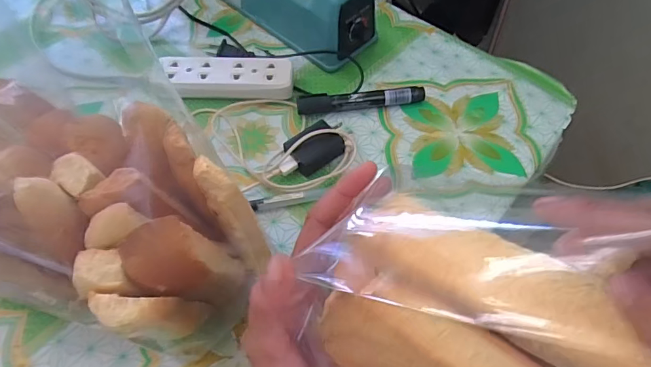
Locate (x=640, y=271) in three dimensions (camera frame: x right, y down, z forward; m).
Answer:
(0.121, 0.034, 0.168)

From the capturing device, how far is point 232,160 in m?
0.410

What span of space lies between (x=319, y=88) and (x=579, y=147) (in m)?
0.773

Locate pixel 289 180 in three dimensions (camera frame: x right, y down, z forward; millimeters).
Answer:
(-34, -3, 411)

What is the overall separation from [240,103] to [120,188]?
0.235m

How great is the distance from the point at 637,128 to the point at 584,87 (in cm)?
13.3

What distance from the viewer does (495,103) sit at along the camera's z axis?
0.456m

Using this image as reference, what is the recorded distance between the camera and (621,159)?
94.3cm

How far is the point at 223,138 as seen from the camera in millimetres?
429

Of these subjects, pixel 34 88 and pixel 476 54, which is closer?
pixel 34 88

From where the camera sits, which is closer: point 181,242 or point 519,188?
point 181,242

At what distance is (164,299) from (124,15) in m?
0.403

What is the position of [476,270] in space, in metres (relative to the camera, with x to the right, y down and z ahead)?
(0.070, 0.040, 0.203)

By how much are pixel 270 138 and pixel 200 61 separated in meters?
0.117

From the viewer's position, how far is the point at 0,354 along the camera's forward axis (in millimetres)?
325

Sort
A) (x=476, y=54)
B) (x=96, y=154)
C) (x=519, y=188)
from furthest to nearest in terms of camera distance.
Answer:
(x=476, y=54)
(x=519, y=188)
(x=96, y=154)

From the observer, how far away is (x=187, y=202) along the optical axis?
0.964 ft

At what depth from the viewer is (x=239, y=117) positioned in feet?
1.464

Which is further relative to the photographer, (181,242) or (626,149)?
(626,149)

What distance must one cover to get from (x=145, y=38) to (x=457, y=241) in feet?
1.456

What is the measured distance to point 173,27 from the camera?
20.28 inches

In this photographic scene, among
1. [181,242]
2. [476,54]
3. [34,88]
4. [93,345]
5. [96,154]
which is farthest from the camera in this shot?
[476,54]

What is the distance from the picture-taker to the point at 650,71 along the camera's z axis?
0.828 m
